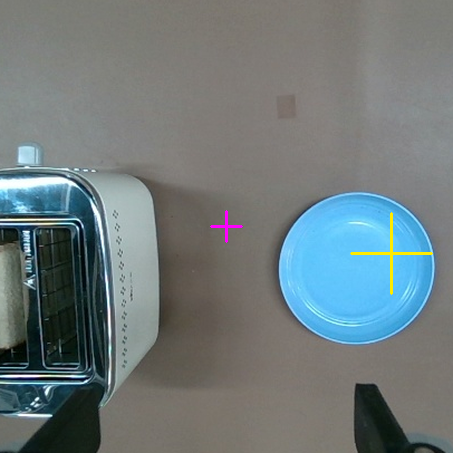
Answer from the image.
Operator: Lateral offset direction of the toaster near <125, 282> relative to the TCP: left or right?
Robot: left
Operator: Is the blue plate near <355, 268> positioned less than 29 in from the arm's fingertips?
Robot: Yes.
